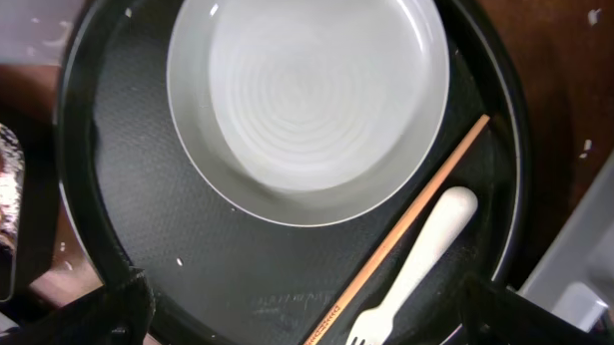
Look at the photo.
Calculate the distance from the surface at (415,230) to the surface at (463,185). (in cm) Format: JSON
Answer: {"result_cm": 4.3}
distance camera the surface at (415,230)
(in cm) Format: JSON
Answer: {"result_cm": 22.2}
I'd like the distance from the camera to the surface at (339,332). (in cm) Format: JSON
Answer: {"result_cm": 25.6}
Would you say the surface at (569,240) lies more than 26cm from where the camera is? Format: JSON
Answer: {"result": false}
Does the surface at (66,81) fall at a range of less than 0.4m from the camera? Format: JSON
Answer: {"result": true}
